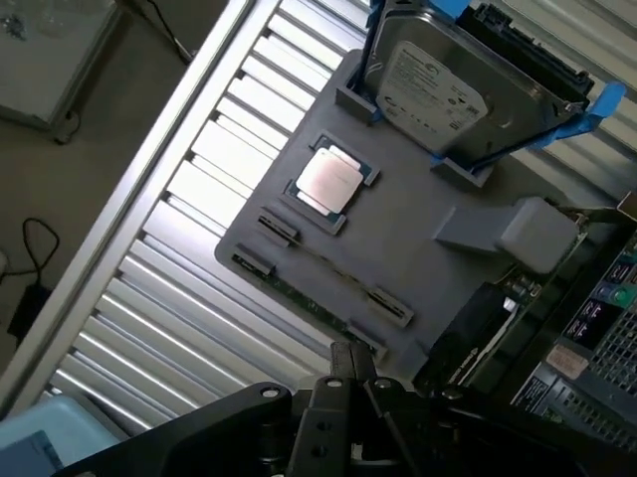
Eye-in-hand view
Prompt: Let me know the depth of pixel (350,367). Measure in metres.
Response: 0.13 metres

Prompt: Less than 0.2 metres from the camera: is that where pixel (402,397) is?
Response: yes

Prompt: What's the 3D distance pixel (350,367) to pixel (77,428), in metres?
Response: 0.29 metres

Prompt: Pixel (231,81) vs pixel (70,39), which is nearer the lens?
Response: pixel (231,81)

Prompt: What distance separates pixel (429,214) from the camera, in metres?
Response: 0.32 metres

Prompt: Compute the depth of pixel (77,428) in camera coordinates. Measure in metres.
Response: 0.31 metres

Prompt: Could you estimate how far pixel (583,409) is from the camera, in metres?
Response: 0.27 metres

